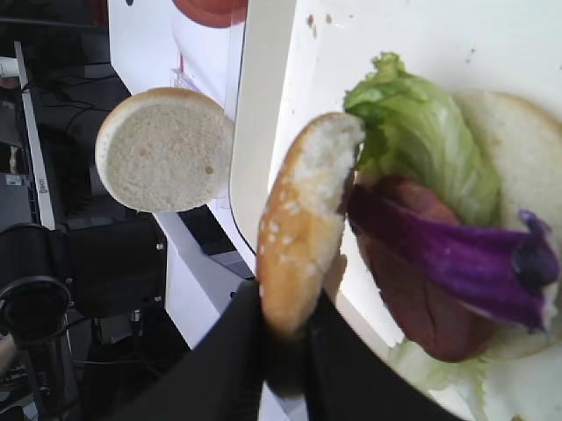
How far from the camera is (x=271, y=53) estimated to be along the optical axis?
0.786ft

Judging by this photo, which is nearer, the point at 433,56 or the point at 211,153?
the point at 433,56

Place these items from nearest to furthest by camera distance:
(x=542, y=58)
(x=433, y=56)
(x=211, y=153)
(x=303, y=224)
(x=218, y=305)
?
(x=303, y=224) < (x=542, y=58) < (x=433, y=56) < (x=211, y=153) < (x=218, y=305)

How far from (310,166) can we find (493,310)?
5.5 cm

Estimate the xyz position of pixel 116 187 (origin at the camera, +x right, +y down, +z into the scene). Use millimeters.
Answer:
(-111, -7, 286)

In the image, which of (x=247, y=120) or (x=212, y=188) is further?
(x=212, y=188)

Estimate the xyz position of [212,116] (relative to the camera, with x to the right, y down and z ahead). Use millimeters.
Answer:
(-47, -54, 285)

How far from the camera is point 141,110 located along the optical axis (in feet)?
0.86

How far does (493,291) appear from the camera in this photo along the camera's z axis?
10.0cm

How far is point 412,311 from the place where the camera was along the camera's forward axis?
0.489 feet

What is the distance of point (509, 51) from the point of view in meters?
0.13

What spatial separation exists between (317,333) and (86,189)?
11.145 ft

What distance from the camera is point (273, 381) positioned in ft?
0.34

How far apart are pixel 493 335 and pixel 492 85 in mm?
77

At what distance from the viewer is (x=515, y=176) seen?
0.12 meters

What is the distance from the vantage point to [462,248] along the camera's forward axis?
0.342 ft

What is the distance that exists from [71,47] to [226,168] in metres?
2.86
